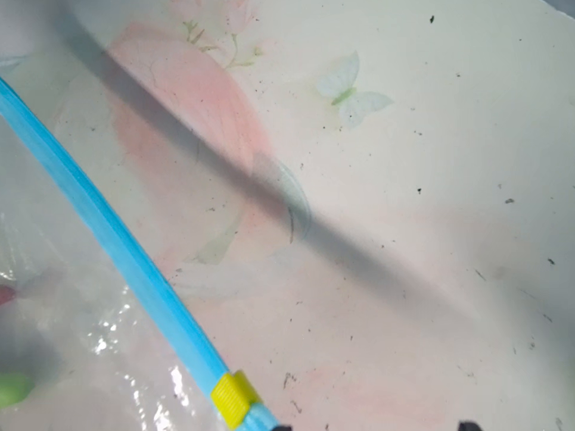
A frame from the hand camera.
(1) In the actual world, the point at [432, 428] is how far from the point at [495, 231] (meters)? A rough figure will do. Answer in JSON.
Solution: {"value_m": 0.09}
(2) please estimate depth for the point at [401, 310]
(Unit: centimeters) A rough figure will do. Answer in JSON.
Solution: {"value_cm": 19}
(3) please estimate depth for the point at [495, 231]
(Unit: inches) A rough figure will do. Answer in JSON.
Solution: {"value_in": 7}
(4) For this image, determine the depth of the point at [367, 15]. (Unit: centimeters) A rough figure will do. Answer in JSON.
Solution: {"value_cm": 24}
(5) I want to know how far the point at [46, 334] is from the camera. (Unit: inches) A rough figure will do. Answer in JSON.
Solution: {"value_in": 9}
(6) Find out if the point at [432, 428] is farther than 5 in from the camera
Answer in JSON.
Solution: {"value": true}
